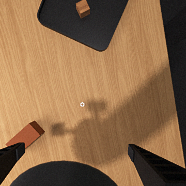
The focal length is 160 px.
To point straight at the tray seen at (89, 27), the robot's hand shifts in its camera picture up.
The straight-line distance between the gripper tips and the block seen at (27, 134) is two hundred seventy-seven millimetres.
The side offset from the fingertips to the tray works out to fourteen millimetres to the right.
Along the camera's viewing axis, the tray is three hundred ninety-nine millimetres out.
